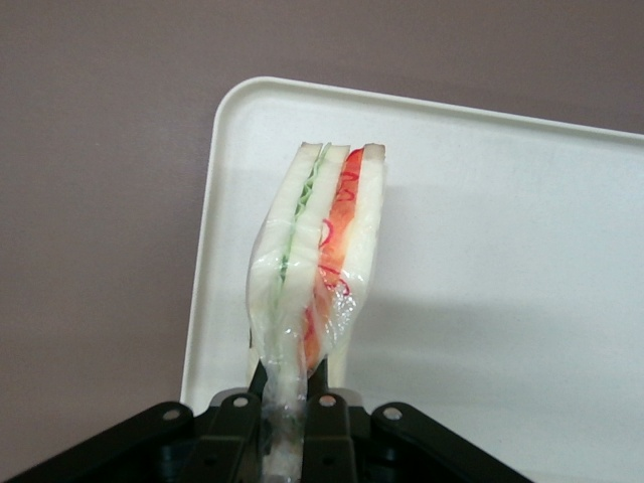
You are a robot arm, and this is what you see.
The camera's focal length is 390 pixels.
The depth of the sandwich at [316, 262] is 14.8 centimeters.
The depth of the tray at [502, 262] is 27.5 centimeters.
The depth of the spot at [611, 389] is 28.3 centimeters.
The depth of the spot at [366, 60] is 26.6 centimeters.
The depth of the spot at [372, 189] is 17.1 centimeters.
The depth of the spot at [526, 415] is 28.2 centimeters.
